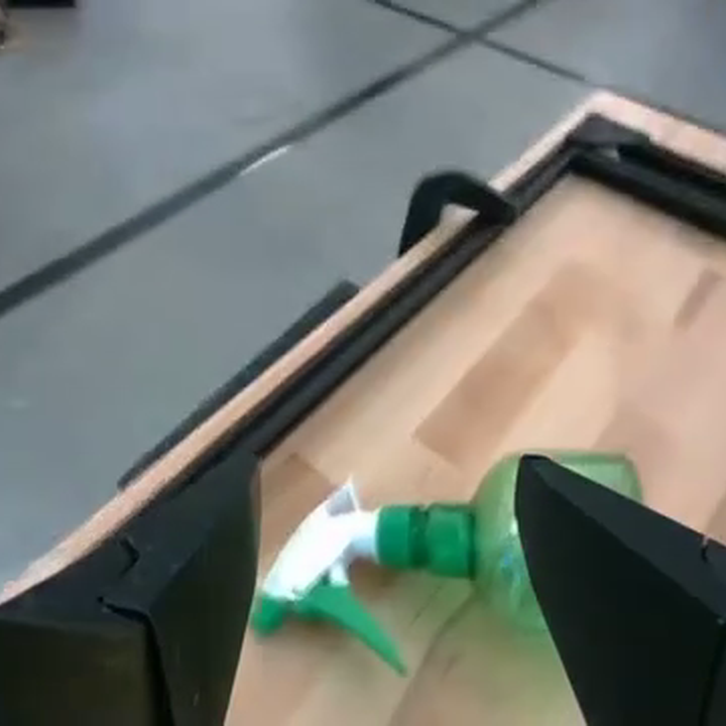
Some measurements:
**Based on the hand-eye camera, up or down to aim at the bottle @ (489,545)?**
Down

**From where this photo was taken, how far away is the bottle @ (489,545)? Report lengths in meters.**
Approximately 0.281 metres

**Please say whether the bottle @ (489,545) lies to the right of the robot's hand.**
Yes

